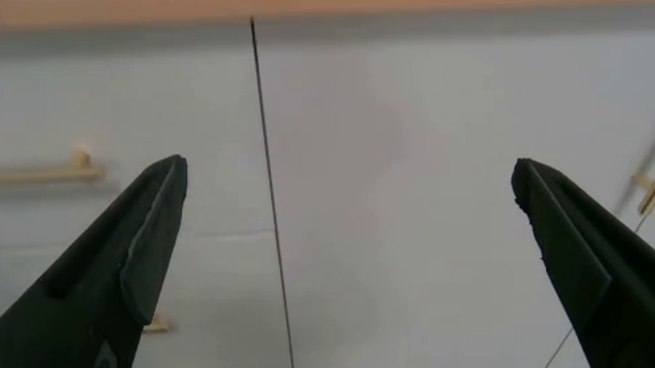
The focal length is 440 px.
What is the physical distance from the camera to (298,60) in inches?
11.66

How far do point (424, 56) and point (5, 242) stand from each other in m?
0.407

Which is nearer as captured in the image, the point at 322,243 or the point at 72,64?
the point at 72,64

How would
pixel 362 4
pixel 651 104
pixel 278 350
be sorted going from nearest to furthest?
pixel 362 4
pixel 651 104
pixel 278 350

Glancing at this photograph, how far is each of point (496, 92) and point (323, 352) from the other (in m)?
0.455

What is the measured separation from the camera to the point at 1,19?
25.4cm

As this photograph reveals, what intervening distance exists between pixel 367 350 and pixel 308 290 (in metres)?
0.194

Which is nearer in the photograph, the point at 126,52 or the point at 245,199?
the point at 126,52

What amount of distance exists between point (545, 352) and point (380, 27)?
0.675 metres

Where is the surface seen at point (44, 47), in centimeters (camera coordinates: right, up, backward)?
(-17.9, 8.6, -27.0)

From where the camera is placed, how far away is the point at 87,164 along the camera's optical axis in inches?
13.47

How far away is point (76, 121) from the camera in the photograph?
0.315m

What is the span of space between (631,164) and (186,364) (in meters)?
0.593

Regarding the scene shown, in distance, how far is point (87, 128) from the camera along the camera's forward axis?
0.321 meters

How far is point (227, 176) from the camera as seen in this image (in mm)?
370

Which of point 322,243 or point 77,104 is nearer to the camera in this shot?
point 77,104

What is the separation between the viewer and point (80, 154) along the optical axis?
336mm

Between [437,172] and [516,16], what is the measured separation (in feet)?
0.481

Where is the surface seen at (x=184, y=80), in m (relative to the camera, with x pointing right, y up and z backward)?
(-0.099, 0.072, -0.300)

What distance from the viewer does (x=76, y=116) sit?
0.312 metres

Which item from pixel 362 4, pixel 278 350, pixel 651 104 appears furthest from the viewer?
pixel 278 350

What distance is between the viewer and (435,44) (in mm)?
296

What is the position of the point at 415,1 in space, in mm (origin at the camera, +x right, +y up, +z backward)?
(54, 113, -269)
